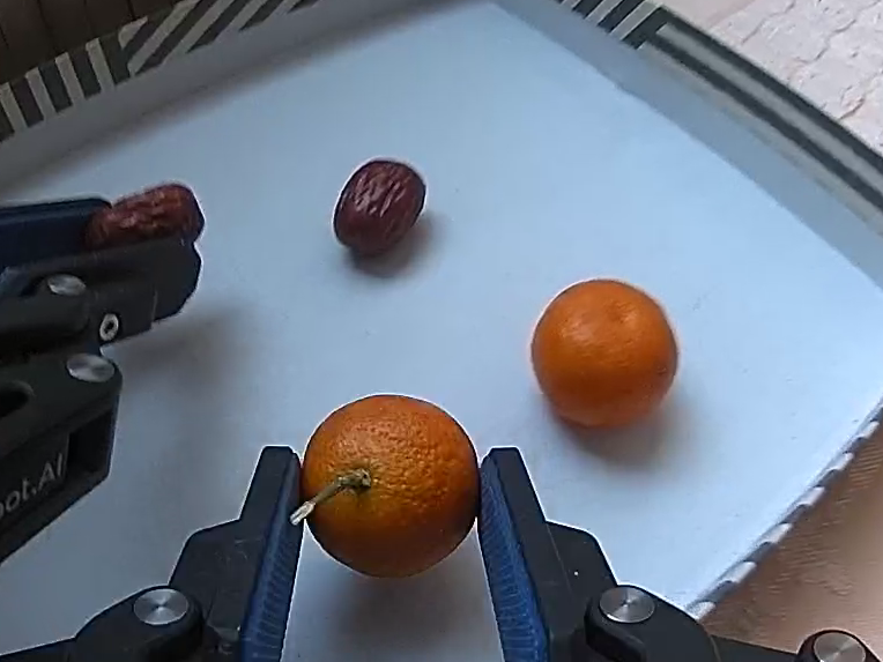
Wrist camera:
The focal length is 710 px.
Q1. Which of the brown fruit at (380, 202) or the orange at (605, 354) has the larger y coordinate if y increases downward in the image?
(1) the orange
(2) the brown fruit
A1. 1

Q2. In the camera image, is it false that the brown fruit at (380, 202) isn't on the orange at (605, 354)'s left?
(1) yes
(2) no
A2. 1

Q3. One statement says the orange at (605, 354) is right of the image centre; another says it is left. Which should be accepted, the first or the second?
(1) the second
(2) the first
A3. 2

